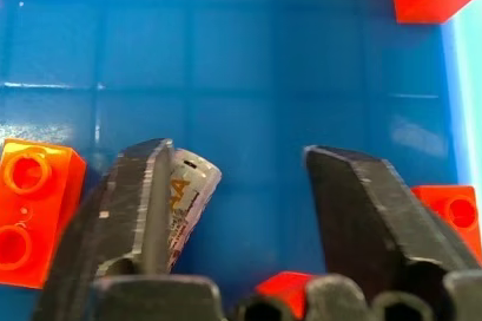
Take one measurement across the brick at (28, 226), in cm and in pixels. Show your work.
Actual span ≈ 3.0 cm
Opposite edges: (14, 286), (48, 144)
Span in pixels = √((48 - 14)² + (286 - 144)²) = 146 px
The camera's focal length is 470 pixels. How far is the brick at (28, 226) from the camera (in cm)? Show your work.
Distance from the camera = focal length · actual span / span in pixels = 470 · 3.0 / 146 = 9.7 cm
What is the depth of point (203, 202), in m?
0.12
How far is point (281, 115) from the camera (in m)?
0.12
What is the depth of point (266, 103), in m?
0.13
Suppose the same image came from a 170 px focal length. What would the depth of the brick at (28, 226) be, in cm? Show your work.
Distance from the camera = focal length · actual span / span in pixels = 170 · 3.0 / 146 = 3.5 cm
